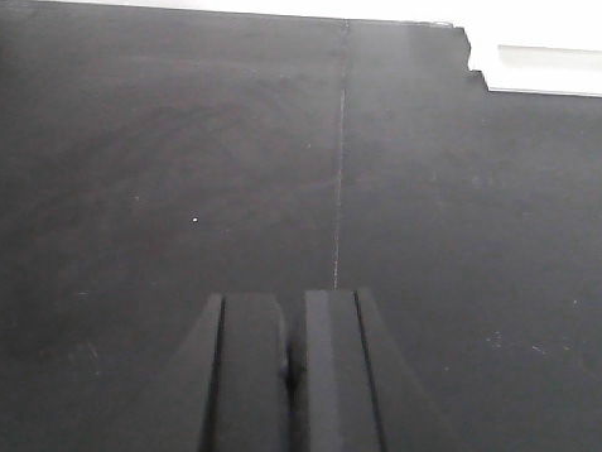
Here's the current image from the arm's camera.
<question>What depth would a depth sensor at the camera report for pixel x=393, y=27?
(1) 156.1 centimetres
(2) 33.6 centimetres
(3) 72.4 centimetres</question>
<answer>(3)</answer>
<question>Could you work out the distance between pixel x=491, y=154 and pixel x=466, y=27?
(1) 29.4 centimetres
(2) 20.9 centimetres</question>
<answer>(1)</answer>
<question>What depth does the camera see pixel x=491, y=154 at?
(1) 21.4 centimetres
(2) 32.2 centimetres
(3) 48.4 centimetres</question>
<answer>(3)</answer>
<question>I want to know how far pixel x=285, y=182 is from pixel x=511, y=195.
(1) 15.8 centimetres
(2) 10.0 centimetres
(3) 24.9 centimetres</question>
<answer>(1)</answer>
<question>Determine whether pixel x=280, y=438 or pixel x=511, y=195 is closer to the camera.
(1) pixel x=511, y=195
(2) pixel x=280, y=438</question>
<answer>(2)</answer>
<question>How much distance separates the camera from pixel x=71, y=235?
(1) 17.5 centimetres
(2) 38.4 centimetres</question>
<answer>(2)</answer>
<question>Is it pixel x=285, y=182 or pixel x=466, y=27 that's closer to the camera?
(1) pixel x=285, y=182
(2) pixel x=466, y=27</question>
<answer>(1)</answer>
